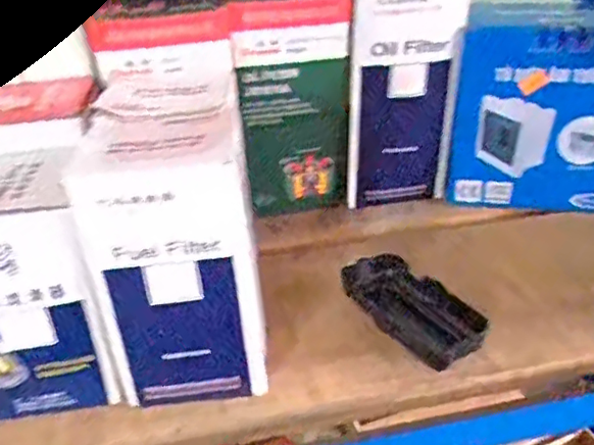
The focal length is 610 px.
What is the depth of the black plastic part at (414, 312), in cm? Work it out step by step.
Edge pixels: (351, 263), (471, 353)
Real size ≈ 10.4 cm
Apparent size = √((471 − 351)² + (353 − 263)²) = 150 px
Depth = focal length × real size / apparent size = 610 × 10.4 / 150 = 42.3 cm
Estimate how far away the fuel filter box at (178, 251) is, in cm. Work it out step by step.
Edge pixels: (143, 72), (182, 402)
Real size ≈ 20.5 cm
Apparent size = √((182 − 143)² + (402 − 72)²) = 332 px
Depth = focal length × real size / apparent size = 610 × 20.5 / 332 = 37.7 cm
